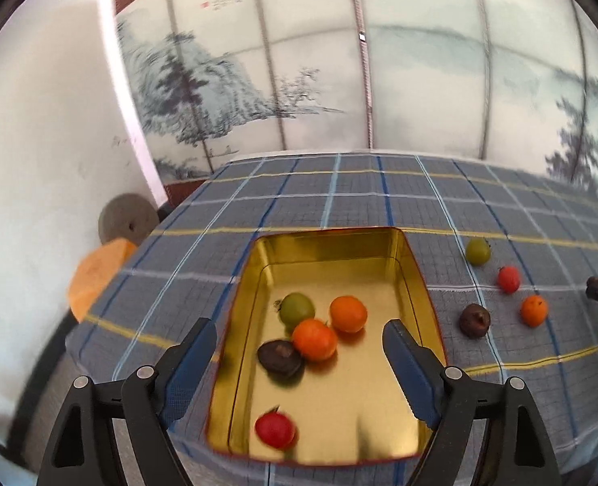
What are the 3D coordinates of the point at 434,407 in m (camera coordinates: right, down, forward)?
(0.042, 0.050, 0.056)

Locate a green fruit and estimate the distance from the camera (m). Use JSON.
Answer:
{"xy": [296, 308], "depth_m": 0.229}

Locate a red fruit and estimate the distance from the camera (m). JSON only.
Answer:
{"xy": [275, 430], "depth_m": 0.145}

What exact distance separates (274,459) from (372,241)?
0.831ft

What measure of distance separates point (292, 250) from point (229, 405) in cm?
19.3

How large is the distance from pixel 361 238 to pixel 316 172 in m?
0.304

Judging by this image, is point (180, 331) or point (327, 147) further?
point (327, 147)

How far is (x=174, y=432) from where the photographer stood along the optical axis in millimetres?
165

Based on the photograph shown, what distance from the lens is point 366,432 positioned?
0.154 m

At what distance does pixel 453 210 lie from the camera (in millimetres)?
372

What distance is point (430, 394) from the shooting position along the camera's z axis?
61mm

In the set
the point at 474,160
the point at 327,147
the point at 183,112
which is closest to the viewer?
the point at 474,160

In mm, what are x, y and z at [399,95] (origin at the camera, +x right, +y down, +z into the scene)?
(381, -565, 772)

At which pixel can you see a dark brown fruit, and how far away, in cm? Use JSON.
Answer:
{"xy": [280, 358], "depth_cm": 19.4}

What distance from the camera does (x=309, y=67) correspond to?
0.874 m

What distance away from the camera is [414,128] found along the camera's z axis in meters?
0.839

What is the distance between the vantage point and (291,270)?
313 millimetres

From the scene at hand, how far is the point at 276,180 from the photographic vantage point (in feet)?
1.771

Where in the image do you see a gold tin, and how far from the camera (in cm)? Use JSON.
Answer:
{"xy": [413, 271], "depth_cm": 23.4}

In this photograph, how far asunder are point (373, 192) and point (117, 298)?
48.3 cm

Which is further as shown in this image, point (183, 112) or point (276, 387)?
point (183, 112)
